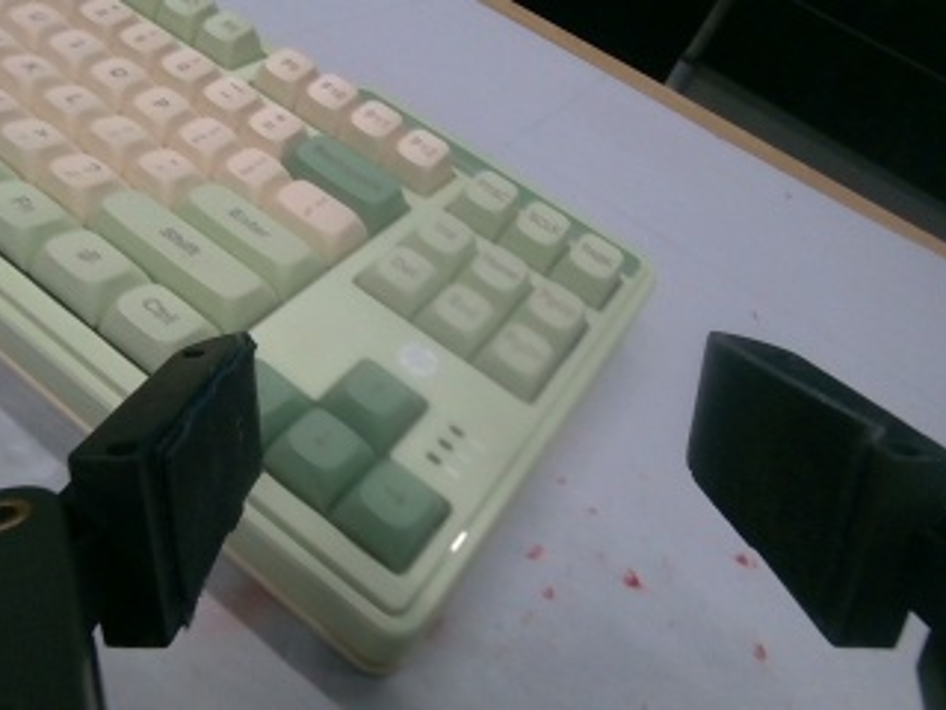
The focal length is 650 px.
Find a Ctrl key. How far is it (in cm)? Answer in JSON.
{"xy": [149, 323], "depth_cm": 14.2}
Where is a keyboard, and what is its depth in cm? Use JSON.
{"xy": [137, 184], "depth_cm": 17.4}
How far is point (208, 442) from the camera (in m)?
0.078
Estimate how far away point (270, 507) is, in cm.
13.0
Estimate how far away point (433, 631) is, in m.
0.146
